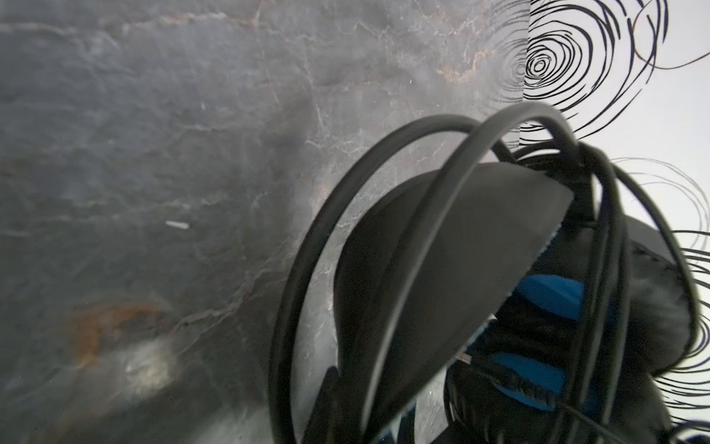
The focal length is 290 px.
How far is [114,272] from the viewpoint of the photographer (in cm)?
6.4

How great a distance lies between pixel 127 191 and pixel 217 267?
30 millimetres

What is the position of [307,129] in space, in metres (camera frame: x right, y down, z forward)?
(-0.018, -0.033, 0.108)

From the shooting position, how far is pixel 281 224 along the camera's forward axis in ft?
0.34

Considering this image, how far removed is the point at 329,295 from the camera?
0.13 meters

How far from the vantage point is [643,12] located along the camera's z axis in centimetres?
48.4

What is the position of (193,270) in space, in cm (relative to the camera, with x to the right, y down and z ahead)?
(-4.5, 1.2, 7.8)

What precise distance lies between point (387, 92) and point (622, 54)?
2.004 ft

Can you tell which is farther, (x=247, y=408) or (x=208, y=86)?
(x=247, y=408)

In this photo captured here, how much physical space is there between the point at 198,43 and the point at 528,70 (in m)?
0.69

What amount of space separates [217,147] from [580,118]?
67.9 cm

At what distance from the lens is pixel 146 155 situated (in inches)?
2.63

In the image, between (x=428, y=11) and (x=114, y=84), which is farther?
(x=428, y=11)

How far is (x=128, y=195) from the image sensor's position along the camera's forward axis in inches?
2.55

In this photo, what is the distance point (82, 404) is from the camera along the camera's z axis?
0.06 meters

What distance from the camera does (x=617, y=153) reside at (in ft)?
1.71

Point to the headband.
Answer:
(451, 257)

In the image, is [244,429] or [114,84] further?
[244,429]
